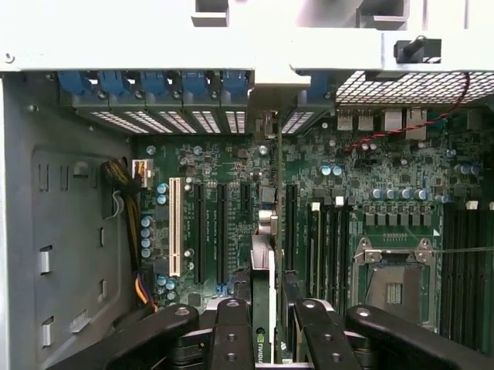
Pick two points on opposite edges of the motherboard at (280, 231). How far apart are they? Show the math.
True size: about 31.2 cm
Edges: (140, 231), (487, 231)
Apparent size = 487 - 140 = 347 px
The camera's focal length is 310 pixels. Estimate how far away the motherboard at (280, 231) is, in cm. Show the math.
Depth = focal length * true size / apparent size = 310 * 31.2 / 347 = 27.9 cm
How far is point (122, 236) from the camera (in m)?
0.254
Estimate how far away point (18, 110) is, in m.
0.137
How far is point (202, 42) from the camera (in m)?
0.121
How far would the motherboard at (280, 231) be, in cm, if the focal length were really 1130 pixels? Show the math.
Depth = focal length * true size / apparent size = 1130 * 31.2 / 347 = 101.6 cm
